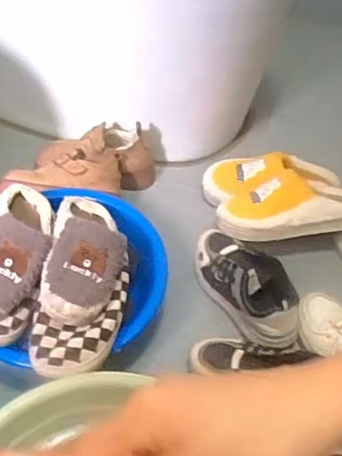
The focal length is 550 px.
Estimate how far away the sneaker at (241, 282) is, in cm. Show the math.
Opposite edges: (203, 233), (297, 344)
Real size across the line of sight ≈ 23.8 cm
Size in the image = sqrt((297 - 203)^2 + (344 - 233)^2) = 145 px
Distance = focal length * real size / size in the image = 550 * 23.8 / 145 = 90.3 cm
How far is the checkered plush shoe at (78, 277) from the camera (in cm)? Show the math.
Opposite edges: (92, 199), (54, 379)
Real size across the line of sight ≈ 27.4 cm
Size in the image = sqrt((92 - 54)^2 + (379 - 199)^2) = 184 px
Distance = focal length * real size / size in the image = 550 * 27.4 / 184 = 81.9 cm
